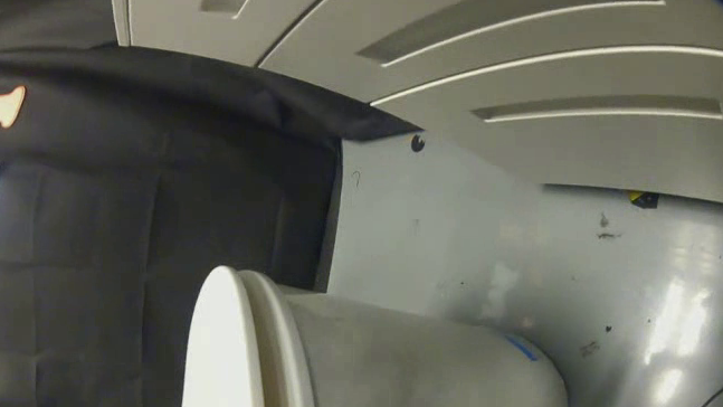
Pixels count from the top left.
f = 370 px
camera-to-grey floor at (641, 304) distance ... 34.3 cm
greater camera distance (pixel (497, 191), pixel (73, 117)) ... pixel (73, 117)
camera depth of pixel (437, 214) ... 67.8 cm
